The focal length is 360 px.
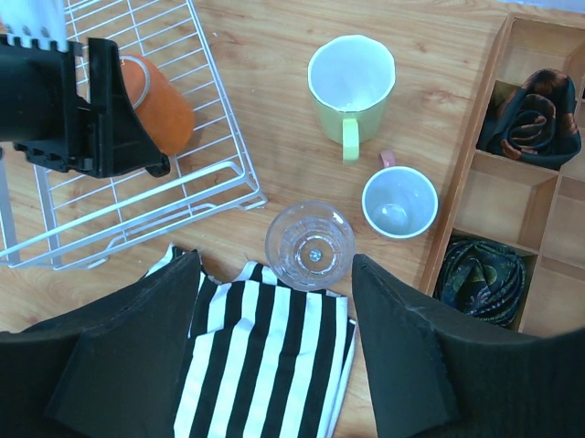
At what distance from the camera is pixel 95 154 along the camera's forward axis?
26.6 centimetres

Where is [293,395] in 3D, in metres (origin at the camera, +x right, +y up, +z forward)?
(0.004, -0.192, 0.378)

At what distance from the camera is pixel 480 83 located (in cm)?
43.1

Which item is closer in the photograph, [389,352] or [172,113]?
[389,352]

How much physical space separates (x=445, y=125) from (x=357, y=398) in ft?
1.081

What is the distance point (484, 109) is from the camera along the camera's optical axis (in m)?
0.373

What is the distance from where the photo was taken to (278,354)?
38.8 cm

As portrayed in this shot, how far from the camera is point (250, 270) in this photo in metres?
0.417

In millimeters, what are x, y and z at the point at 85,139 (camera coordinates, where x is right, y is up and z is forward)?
(-154, 59, 266)

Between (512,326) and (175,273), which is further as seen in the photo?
(512,326)

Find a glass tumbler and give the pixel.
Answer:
[311,246]

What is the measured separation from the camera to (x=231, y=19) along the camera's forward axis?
20.11 inches

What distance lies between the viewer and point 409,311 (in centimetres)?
8.6

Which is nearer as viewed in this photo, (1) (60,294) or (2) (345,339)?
(2) (345,339)

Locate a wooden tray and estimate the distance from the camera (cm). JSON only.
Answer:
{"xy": [512, 219], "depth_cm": 38.8}

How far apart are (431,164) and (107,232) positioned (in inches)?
14.36

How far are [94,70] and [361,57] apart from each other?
24.5 centimetres

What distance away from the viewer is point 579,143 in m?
0.326

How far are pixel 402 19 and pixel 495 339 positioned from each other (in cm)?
50.7
